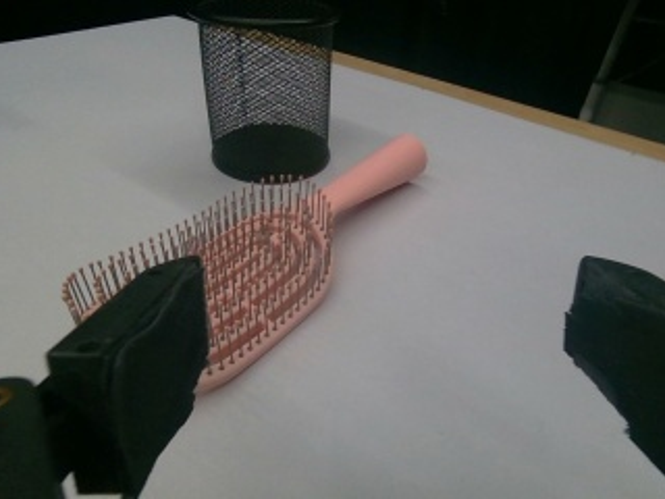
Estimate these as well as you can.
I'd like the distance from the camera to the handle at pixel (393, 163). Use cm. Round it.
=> It's 28 cm away.
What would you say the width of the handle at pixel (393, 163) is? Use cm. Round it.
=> About 2 cm.
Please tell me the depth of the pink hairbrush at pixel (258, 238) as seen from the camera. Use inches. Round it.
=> Around 9 in.
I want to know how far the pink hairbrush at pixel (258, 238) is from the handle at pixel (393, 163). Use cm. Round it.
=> They're about 10 cm apart.
